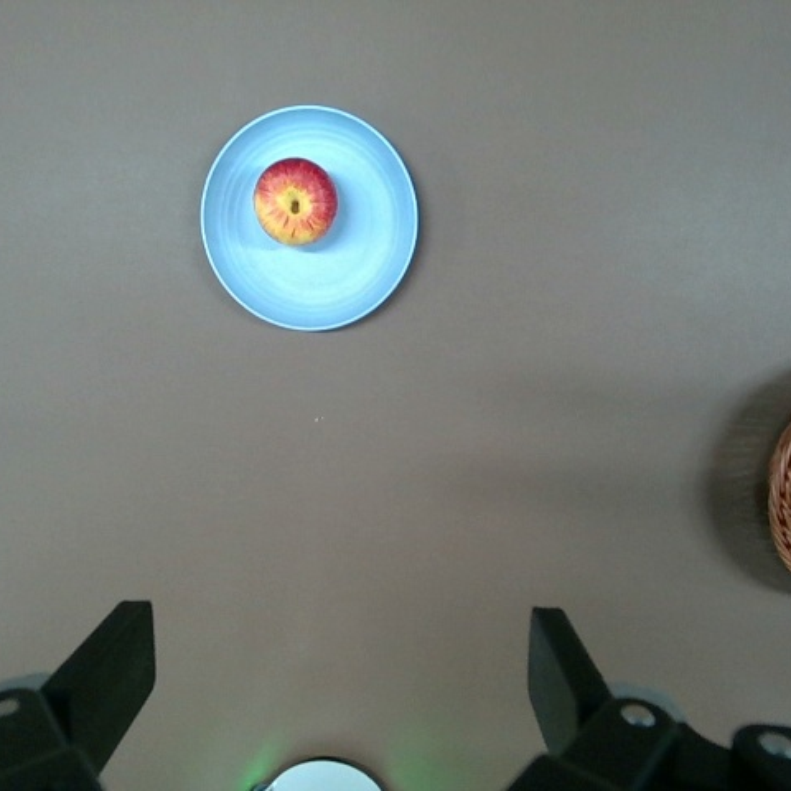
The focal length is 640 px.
The apple at column 295, row 196 — depth (mm)?

It's roughly 540 mm from the lens.

Give me the side offset to the apple at column 295, row 196, measured from the fingertips. [mm]

64 mm left, approximately.

Would you say the end effector should go up or down, in its camera view, to point directly at the apple at column 295, row 196?

Go up to aim at the apple at column 295, row 196.

